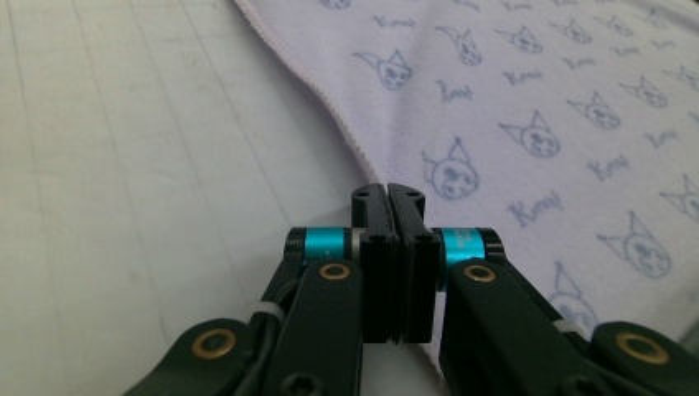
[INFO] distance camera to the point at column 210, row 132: 12cm
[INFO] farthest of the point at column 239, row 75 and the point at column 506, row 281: the point at column 239, row 75
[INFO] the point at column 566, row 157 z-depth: 17cm
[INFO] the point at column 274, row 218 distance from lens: 11cm
